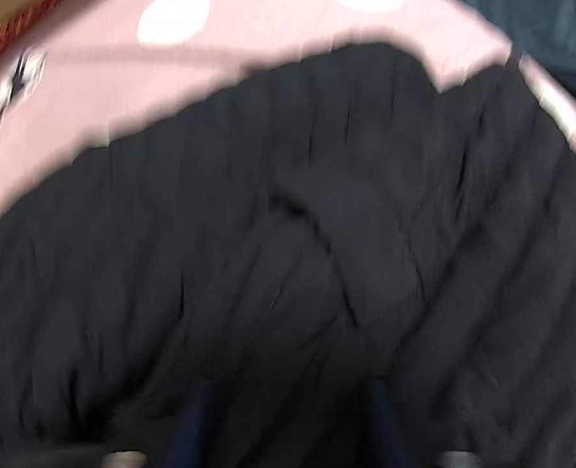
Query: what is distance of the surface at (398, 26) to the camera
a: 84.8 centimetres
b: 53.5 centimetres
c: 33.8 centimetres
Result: c
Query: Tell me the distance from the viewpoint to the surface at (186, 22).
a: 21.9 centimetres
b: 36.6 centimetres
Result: b
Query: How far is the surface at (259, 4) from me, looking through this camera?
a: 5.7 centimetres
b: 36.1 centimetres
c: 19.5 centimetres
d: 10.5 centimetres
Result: b
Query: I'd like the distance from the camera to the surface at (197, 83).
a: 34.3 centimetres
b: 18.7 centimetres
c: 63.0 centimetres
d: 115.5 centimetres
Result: a
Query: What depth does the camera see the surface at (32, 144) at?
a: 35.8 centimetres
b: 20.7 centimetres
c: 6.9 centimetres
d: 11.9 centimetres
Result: a
